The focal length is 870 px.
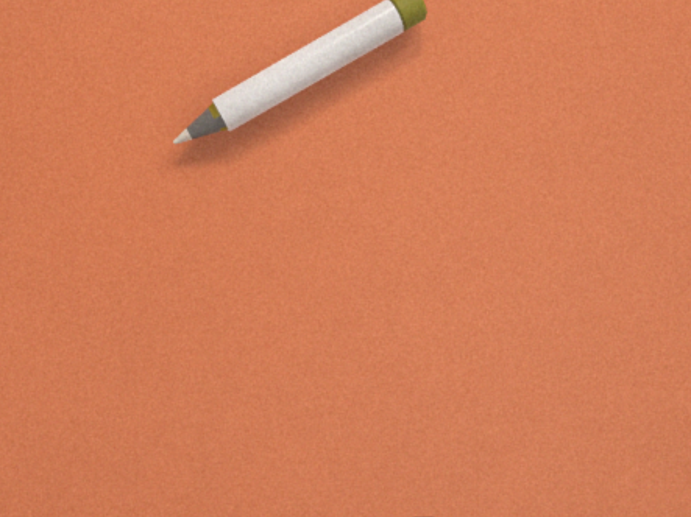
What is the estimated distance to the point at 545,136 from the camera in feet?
0.98

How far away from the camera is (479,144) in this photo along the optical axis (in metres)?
0.30

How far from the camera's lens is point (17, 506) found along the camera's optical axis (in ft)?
0.95

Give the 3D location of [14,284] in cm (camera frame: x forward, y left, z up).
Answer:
(27.8, 11.0, -0.8)

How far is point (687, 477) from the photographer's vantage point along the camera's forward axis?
33.0 centimetres

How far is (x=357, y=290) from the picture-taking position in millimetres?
298

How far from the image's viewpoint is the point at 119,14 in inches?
10.62

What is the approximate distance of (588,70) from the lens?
298 millimetres

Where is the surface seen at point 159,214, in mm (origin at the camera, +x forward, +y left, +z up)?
(282, 61, 15)

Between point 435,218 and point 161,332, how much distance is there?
10.0cm

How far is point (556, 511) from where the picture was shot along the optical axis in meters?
0.32

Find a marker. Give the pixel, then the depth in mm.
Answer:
[309,64], 271 mm
